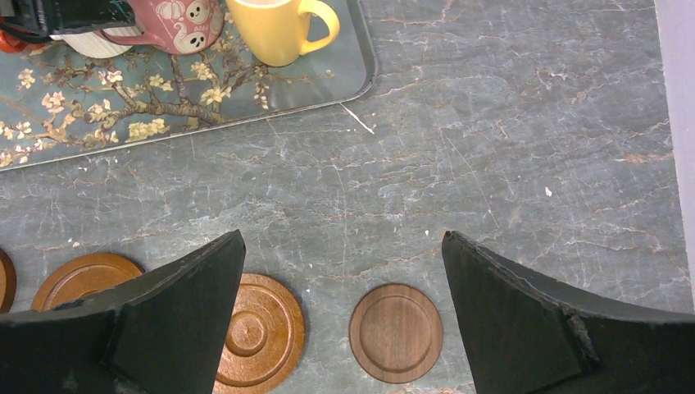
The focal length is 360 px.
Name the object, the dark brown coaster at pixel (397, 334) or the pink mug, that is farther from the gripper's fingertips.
The pink mug.

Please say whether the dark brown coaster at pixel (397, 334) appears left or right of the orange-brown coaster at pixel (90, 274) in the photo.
Right.

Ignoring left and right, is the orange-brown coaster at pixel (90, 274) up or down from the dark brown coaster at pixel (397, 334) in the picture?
Up.

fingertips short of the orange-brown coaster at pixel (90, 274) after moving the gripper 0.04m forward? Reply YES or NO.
YES.

